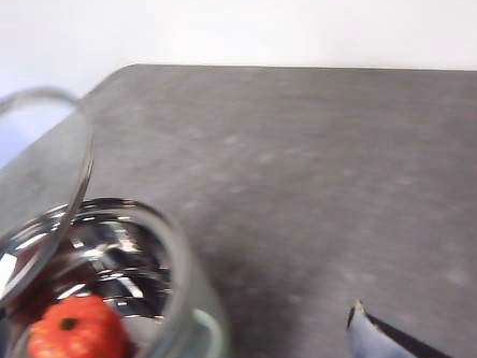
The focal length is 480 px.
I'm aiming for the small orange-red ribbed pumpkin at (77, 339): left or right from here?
Left!
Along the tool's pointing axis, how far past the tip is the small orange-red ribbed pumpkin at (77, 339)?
About 8.7 in, forward only.
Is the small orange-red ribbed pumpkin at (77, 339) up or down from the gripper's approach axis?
It's down.
